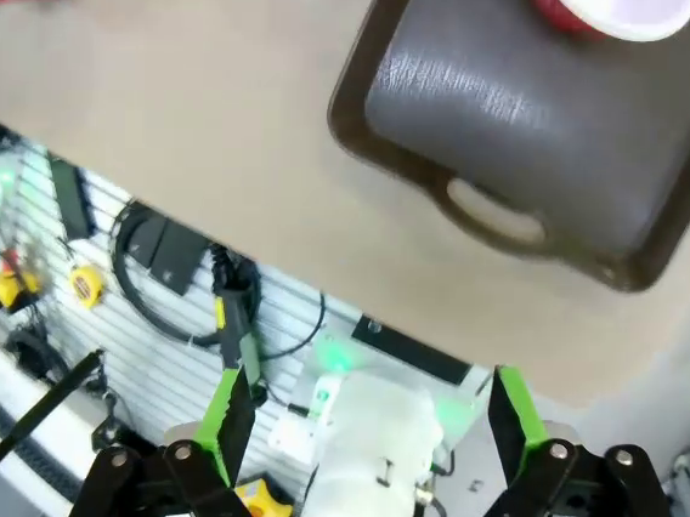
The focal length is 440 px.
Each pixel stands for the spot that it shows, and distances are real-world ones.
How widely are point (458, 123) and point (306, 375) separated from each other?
0.41 meters

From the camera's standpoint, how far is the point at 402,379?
1.798 ft

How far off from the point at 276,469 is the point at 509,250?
615 millimetres

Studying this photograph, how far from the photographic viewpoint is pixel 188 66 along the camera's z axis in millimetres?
337

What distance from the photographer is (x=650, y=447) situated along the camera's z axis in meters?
1.39

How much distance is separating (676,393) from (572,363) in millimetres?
1477

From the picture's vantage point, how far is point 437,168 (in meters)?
0.32

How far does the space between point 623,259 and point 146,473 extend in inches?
13.84

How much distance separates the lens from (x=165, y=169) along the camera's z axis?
37.4 centimetres

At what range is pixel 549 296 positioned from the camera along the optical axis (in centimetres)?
33.5

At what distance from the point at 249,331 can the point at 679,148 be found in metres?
0.51

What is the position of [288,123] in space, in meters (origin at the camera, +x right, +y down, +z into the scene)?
(-0.045, -0.107, 0.336)

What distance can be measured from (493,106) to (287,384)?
1.553 feet

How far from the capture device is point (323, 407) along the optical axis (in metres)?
0.55

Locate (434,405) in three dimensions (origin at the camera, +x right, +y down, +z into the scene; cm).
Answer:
(12.0, 20.0, 56.6)

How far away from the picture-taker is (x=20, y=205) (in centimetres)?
62.3

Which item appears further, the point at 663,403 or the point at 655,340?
the point at 663,403

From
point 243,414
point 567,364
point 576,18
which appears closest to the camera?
point 243,414

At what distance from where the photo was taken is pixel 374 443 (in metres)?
0.45

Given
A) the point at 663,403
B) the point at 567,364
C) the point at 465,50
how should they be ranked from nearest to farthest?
the point at 465,50 → the point at 567,364 → the point at 663,403

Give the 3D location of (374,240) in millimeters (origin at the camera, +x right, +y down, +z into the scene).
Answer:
(24, -14, 353)

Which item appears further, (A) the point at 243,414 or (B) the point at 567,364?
(B) the point at 567,364

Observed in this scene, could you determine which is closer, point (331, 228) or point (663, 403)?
point (331, 228)
